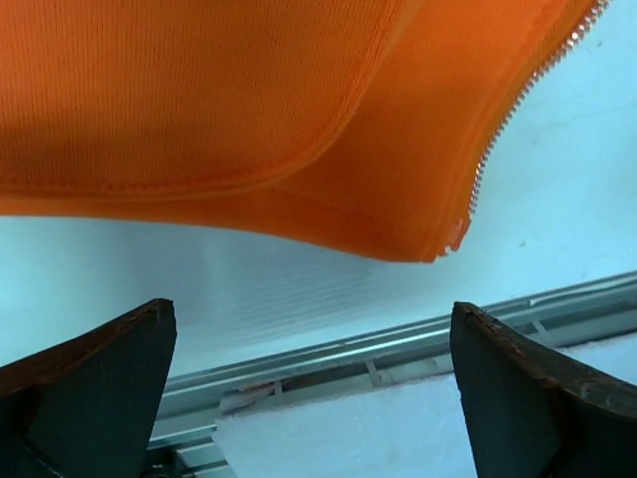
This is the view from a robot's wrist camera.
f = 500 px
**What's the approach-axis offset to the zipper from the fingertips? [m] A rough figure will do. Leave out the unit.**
0.06

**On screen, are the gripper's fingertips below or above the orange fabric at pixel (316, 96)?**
below

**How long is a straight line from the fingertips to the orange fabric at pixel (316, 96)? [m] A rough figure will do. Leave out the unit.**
0.06

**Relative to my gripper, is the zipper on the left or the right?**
right

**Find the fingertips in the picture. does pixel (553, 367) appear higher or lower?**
lower

